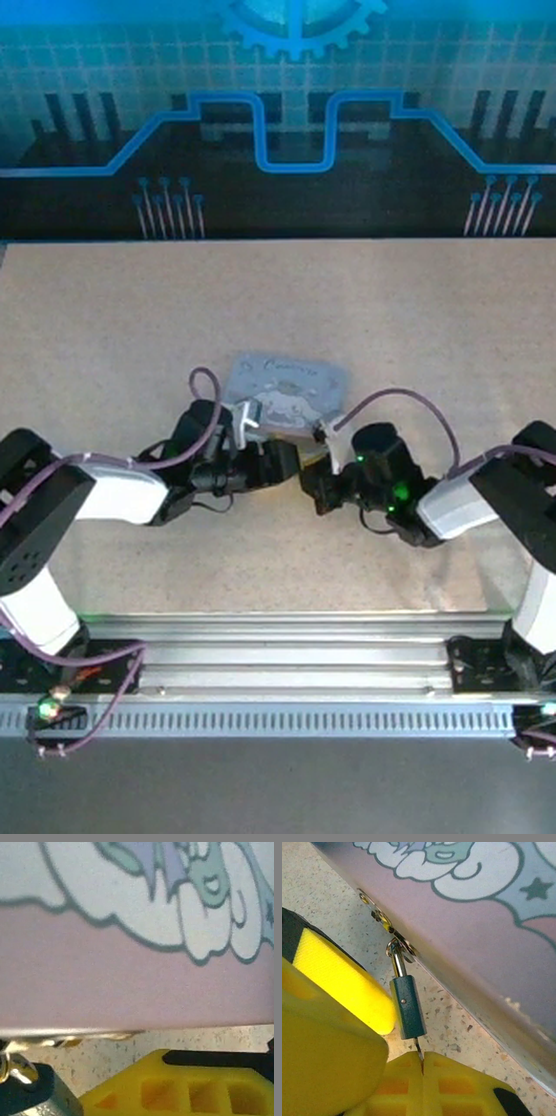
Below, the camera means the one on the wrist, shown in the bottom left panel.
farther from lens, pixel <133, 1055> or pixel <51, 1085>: pixel <133, 1055>
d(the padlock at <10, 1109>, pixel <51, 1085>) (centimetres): 1.0
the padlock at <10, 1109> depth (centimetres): 7.5
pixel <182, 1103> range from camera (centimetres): 11.1
